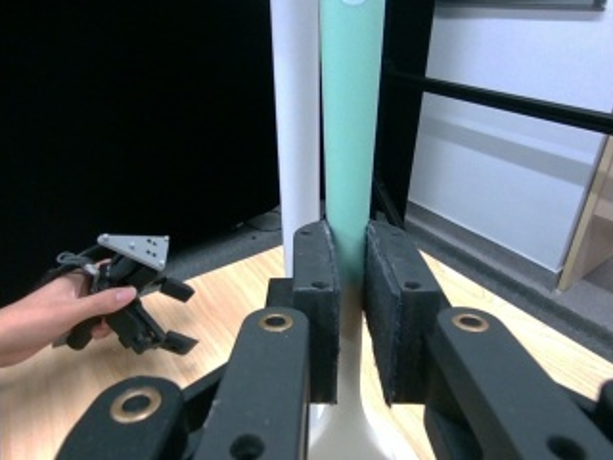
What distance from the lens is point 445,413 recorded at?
0.071m

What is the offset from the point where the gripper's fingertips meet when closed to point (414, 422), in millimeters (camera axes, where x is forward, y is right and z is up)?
(304, 99, -186)

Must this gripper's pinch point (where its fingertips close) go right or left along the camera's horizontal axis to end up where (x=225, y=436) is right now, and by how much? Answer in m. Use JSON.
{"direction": "left", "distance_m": 0.020}

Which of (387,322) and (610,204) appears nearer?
(387,322)

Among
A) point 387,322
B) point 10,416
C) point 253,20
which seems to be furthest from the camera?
point 253,20

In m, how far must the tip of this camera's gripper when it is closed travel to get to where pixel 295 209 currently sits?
0.085

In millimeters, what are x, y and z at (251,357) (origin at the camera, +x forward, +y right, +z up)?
(62, -8, -19)

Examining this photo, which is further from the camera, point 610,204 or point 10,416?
point 610,204

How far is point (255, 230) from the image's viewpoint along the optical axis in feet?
6.419

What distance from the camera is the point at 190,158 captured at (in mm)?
1554

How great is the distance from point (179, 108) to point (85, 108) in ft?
0.974

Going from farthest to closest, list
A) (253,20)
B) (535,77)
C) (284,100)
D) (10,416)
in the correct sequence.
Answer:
(253,20) → (535,77) → (10,416) → (284,100)

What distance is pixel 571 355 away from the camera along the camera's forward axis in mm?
483

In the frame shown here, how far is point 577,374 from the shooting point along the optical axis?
1.505 feet

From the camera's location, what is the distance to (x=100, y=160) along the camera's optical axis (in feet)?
4.478

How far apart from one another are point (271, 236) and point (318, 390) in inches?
72.33

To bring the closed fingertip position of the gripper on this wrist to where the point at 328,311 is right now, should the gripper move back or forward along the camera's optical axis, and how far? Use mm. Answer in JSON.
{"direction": "back", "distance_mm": 36}

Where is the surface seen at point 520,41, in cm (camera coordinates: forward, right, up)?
(132.3, 68.7, 60.7)

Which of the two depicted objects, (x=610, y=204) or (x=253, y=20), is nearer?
(x=610, y=204)

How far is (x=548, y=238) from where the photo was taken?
148.2 centimetres

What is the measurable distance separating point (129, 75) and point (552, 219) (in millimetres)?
1499

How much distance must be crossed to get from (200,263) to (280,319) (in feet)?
5.653

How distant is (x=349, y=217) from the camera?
0.308 ft

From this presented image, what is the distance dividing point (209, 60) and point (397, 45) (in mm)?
650

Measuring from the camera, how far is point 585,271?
1557 mm

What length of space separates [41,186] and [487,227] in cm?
161.5

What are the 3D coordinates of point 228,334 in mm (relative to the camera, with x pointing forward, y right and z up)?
(527, -98, -132)
